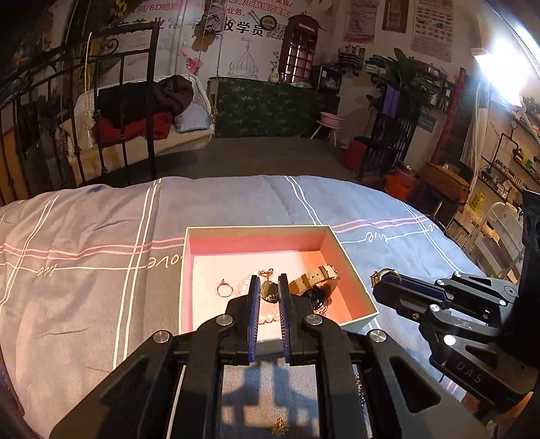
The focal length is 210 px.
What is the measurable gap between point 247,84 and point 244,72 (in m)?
0.472

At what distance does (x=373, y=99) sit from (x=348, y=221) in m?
2.339

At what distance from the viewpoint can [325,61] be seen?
2438 mm

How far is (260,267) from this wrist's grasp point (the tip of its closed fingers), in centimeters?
14.9

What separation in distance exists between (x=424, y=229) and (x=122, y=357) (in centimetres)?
63.7

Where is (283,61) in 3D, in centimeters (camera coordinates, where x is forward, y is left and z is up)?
(225.4, -19.8, 236.0)

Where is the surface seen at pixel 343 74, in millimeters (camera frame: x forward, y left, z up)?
(2485, -1176, 2452)

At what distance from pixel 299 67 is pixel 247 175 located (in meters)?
2.199

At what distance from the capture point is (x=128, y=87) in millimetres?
1006

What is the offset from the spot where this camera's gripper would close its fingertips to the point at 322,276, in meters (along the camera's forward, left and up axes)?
(0.082, -0.056, -0.018)

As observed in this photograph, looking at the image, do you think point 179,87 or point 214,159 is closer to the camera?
point 179,87

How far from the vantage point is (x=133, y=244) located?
0.281 metres

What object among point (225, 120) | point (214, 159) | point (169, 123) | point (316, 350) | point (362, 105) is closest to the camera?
point (316, 350)

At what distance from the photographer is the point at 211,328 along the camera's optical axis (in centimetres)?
7.4

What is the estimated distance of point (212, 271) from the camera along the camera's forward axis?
0.261 meters

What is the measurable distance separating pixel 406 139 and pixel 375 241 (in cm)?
256.4

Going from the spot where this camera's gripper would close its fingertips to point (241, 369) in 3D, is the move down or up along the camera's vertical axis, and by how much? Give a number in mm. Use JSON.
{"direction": "down", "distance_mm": 106}

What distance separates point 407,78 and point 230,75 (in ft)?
7.263

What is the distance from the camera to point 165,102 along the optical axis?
1164mm

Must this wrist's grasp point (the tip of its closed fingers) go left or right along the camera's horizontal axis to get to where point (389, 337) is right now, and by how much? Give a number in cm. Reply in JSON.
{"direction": "right", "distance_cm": 4.7}

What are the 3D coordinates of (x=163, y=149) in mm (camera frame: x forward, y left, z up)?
(1161, 693, 512)

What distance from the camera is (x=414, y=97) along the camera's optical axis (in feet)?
5.171

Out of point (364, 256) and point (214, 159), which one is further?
point (214, 159)

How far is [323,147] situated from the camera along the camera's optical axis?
2.583 m

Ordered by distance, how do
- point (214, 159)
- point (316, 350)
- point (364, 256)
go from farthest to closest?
point (214, 159)
point (364, 256)
point (316, 350)

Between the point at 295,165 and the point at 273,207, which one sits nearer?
the point at 273,207

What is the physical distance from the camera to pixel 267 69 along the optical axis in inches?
89.55
